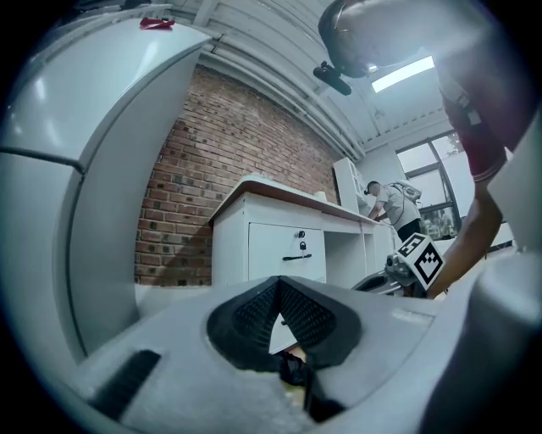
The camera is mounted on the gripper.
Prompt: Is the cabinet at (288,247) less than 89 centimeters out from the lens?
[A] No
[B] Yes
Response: B

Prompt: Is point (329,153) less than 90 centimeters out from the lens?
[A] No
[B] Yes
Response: A

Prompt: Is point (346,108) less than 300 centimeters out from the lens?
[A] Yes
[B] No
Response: A

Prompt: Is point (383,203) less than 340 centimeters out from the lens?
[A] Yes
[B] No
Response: A

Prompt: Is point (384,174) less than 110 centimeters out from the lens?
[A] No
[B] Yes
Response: A

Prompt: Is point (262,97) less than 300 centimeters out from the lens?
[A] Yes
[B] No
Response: A

